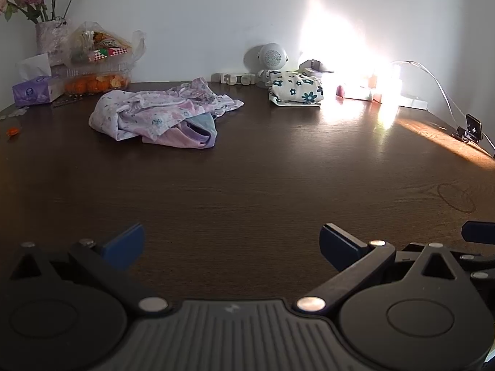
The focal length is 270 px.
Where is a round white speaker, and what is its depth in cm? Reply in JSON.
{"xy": [271, 56], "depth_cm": 70.7}
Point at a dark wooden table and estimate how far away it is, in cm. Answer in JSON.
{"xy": [251, 183], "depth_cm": 33.0}
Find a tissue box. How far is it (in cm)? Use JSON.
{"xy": [38, 89], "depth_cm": 57.7}
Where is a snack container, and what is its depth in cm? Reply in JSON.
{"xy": [99, 70], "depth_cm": 62.6}
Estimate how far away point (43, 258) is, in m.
0.068
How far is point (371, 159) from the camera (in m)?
0.404
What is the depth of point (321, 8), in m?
0.688
